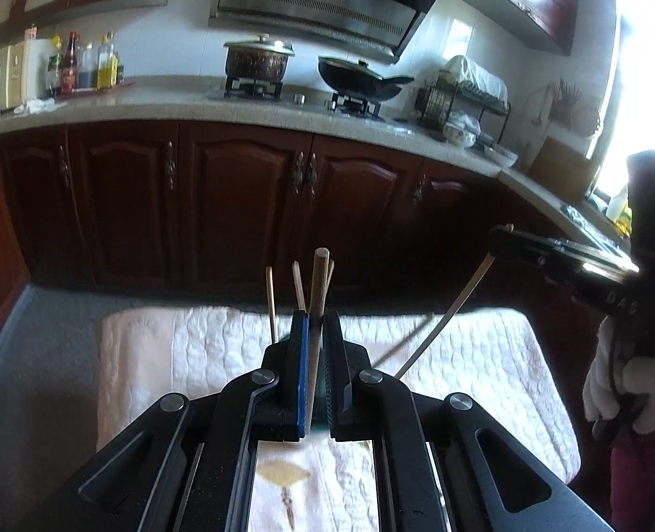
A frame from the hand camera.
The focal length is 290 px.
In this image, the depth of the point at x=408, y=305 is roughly 140.4 cm.
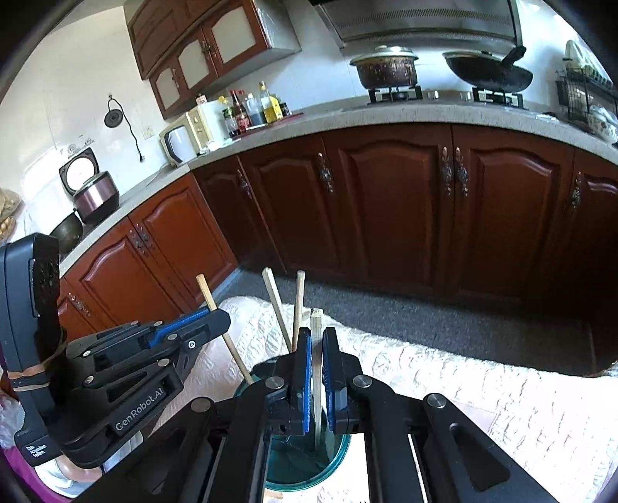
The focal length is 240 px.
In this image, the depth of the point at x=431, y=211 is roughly 65.7 cm.
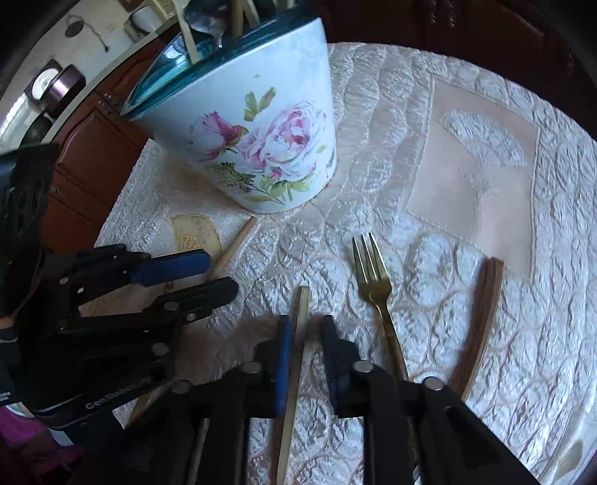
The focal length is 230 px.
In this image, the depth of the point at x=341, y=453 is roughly 9.3 cm.
